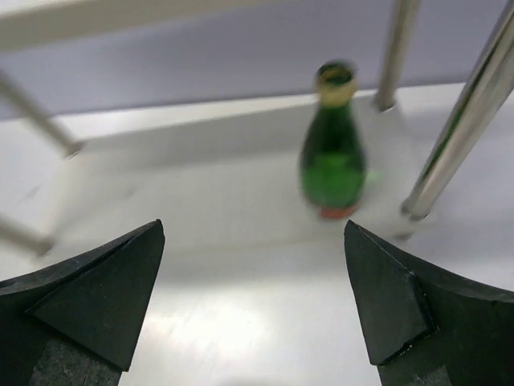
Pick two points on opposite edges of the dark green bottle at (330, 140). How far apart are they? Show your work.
Actual size ≈ 4.4 cm
Edges: (305, 140), (359, 140)
Size in the image = 359 - 305 = 54 px
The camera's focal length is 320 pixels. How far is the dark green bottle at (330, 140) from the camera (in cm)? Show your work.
Distance = focal length × actual size / size in the image = 320 × 4.4 / 54 = 26.1 cm
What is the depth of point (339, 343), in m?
0.351
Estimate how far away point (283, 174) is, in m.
0.390
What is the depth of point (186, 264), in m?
0.423
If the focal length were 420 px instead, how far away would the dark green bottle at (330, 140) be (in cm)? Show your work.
Distance = focal length × actual size / size in the image = 420 × 4.4 / 54 = 34.2 cm
